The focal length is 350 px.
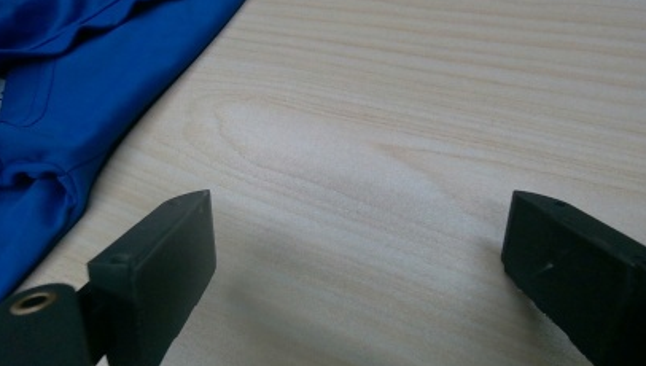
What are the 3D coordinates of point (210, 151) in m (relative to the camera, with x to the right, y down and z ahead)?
(-0.044, -0.012, 0.136)

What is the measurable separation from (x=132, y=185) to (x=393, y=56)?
119 millimetres

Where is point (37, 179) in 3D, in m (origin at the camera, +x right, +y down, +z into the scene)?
(-0.108, -0.002, 0.131)

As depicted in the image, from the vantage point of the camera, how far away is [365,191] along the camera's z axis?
119mm

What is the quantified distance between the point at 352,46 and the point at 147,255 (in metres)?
0.128

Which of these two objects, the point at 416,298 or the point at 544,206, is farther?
the point at 416,298

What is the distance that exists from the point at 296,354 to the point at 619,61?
16.1cm

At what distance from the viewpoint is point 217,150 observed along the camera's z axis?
0.446 feet

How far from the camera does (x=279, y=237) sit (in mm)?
115

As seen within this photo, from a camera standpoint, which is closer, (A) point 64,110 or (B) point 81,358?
(B) point 81,358

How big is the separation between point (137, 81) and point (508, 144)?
0.154 meters

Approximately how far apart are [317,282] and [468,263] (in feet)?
0.151

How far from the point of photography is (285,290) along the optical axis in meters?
0.106

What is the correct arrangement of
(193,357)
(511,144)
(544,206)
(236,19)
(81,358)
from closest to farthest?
(81,358)
(544,206)
(193,357)
(511,144)
(236,19)

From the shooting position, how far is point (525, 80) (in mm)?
134

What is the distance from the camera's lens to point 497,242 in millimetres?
105

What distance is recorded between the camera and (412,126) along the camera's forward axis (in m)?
0.130

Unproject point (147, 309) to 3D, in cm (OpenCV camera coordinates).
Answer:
(-3.1, 2.3, 6.2)

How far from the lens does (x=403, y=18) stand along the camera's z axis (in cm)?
16.1

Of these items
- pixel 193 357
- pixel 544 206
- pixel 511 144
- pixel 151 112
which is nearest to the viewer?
pixel 544 206

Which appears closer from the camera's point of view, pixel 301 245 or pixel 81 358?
pixel 81 358

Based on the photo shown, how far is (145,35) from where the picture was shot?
174mm

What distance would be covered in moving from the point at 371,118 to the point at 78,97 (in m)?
0.130
